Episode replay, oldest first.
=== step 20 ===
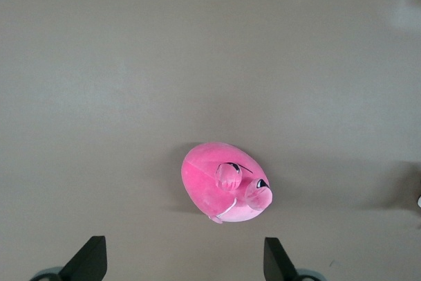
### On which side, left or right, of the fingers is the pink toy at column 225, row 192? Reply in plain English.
I'm going with right.

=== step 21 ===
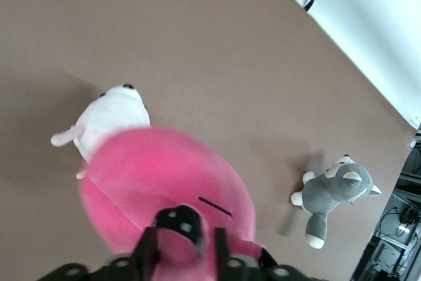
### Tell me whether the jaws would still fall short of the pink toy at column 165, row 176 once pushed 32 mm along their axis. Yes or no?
No

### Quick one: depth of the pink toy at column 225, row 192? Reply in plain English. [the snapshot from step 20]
About 461 mm.

